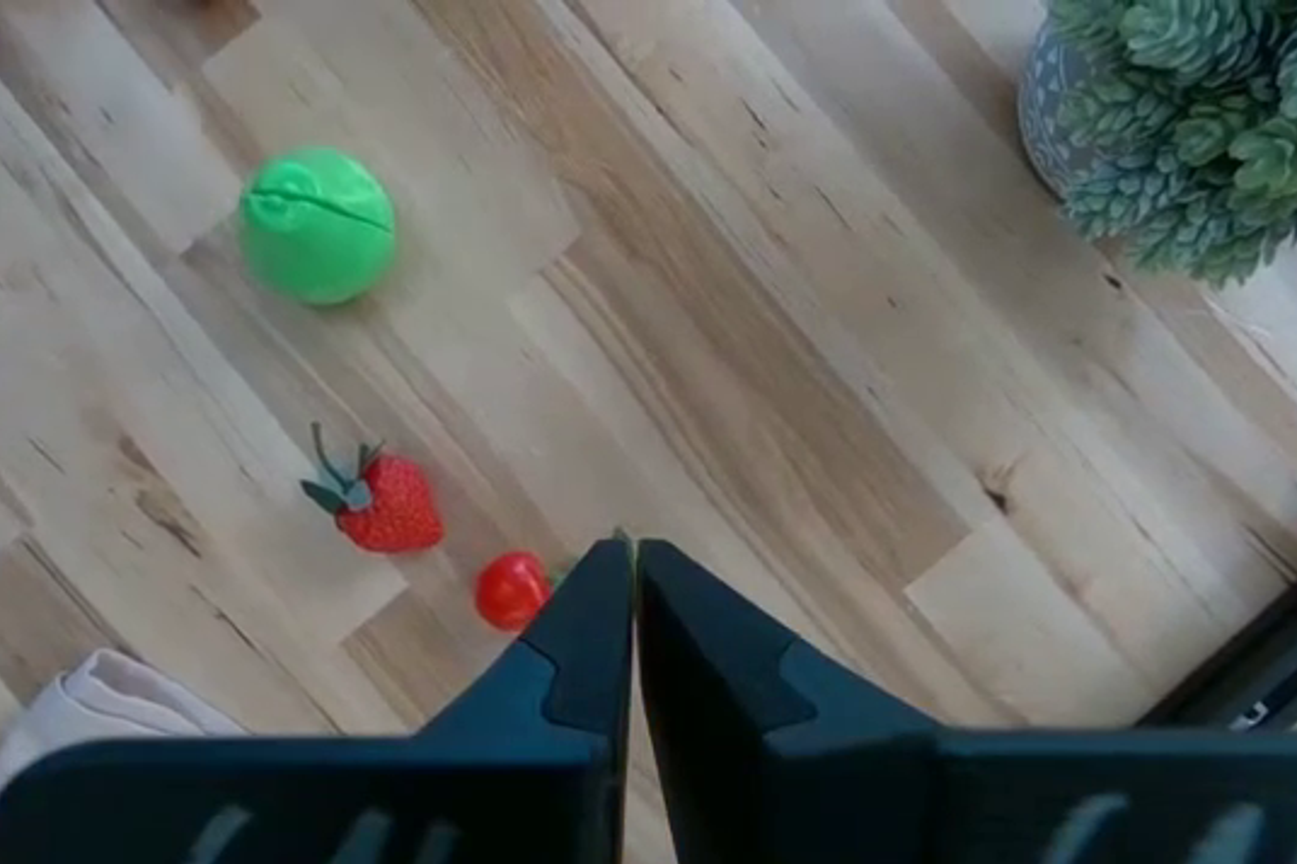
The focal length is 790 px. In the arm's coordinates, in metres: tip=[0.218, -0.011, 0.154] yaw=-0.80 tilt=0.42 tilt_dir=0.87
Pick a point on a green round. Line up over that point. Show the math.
Green round: pixel (315, 209)
Spot straight below the gripper: (612, 517)
Error right in the image ≈ -0.088 m
Error up in the image ≈ 0.091 m
Image right, in the arm's axes = (cos(yaw), sin(yaw)) = (cos(-0.80), sin(-0.80)) = (0.697, -0.717)
Image up, in the arm's axes = (-sin(yaw), cos(yaw)) = (0.717, 0.697)
Move = error right × image right + error up × image up = -0.088 × (0.697, -0.717) + 0.091 × (0.717, 0.697) = (0.004, 0.127) m
Target = tip + move = (0.218, -0.011) + (0.004, 0.127) = (0.222, 0.116) m
Length of the move = √(0.004² + 0.127²) = 0.127 m
Lined up before the move (within 0.02 m)? 0.127 ≥ 0.02, so no
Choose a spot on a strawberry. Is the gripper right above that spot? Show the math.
Strawberry: pixel (381, 504)
Spot straight below the gripper: (612, 517)
Error right in the image ≈ -0.075 m
Error up in the image ≈ 0.005 m
Image right, in the arm's axes = (cos(yaw), sin(yaw)) = (cos(-0.80), sin(-0.80)) = (0.697, -0.717)
Image up, in the arm's axes = (-sin(yaw), cos(yaw)) = (0.717, 0.697)
Move = error right × image right + error up × image up = -0.075 × (0.697, -0.717) + 0.005 × (0.717, 0.697) = (-0.049, 0.057) m
Target = tip + move = (0.218, -0.011) + (-0.049, 0.057) = (0.169, 0.046) m
Length of the move = √((-0.049)² + 0.057²) = 0.075 m
Lined up (within 0.02 m)? 0.075 ≥ 0.02, so no
